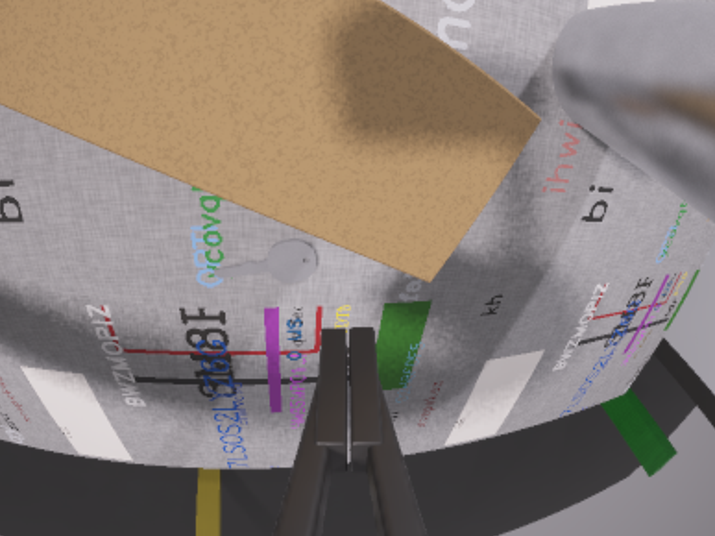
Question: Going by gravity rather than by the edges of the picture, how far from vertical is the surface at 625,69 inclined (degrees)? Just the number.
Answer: 6

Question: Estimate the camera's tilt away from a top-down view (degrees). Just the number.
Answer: 36

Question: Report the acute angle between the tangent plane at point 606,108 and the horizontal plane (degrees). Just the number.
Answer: 83

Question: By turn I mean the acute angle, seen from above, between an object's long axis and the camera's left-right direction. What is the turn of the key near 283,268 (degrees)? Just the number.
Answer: 3

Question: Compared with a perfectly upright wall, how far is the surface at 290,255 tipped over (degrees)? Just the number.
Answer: 90

